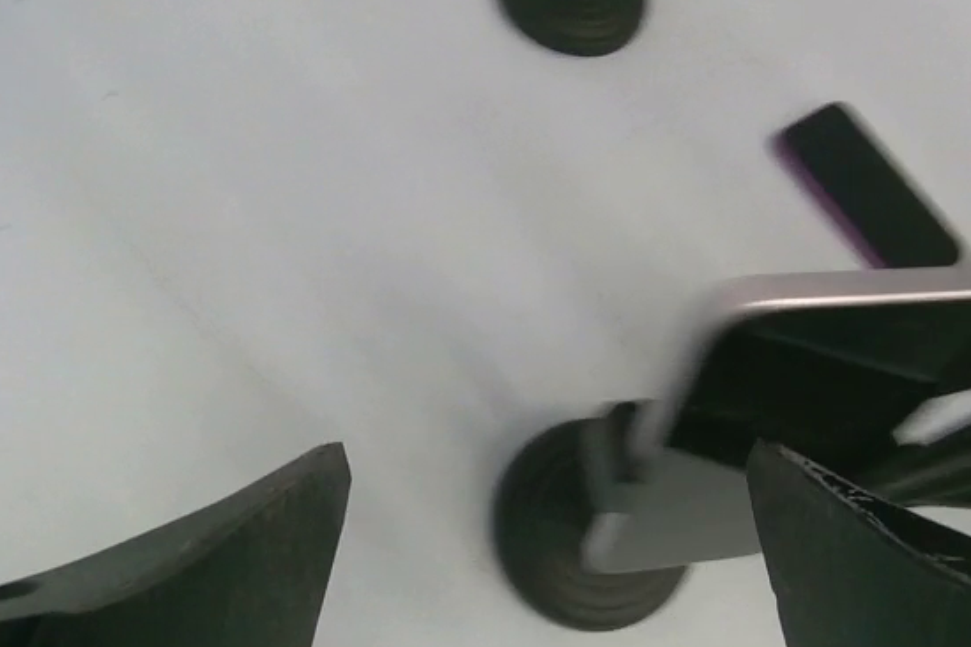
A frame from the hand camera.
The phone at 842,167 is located 16.6 inches from the end effector's fingertips.
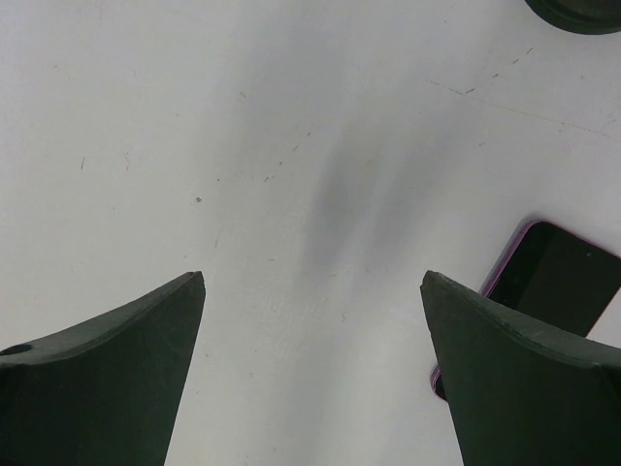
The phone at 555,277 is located 7.9 inches from the end effector's fingertips.
